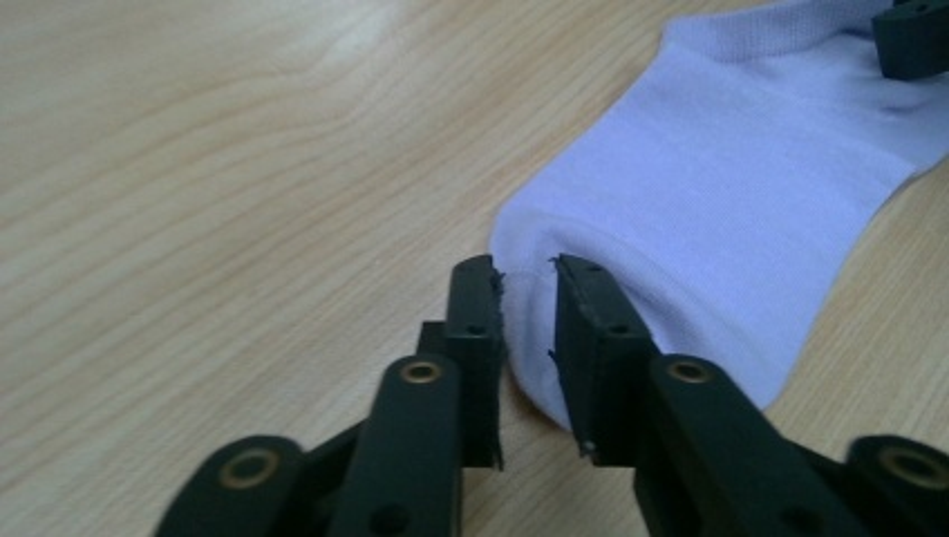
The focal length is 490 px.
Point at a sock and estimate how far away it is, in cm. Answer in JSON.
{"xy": [717, 193], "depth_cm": 14.4}
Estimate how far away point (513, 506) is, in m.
0.10
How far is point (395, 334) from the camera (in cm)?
12.0
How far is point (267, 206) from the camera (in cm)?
13.5
